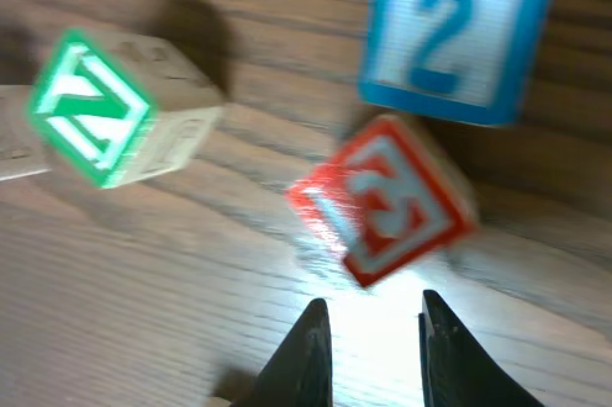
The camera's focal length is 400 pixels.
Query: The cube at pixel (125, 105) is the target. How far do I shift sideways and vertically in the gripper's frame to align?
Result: left by 0.056 meters, up by 0.049 meters
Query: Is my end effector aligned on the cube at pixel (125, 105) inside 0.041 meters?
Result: no
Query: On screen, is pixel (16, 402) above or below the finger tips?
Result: below
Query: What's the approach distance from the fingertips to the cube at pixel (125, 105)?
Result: ~0.021 meters
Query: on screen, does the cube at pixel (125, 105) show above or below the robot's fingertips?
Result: above
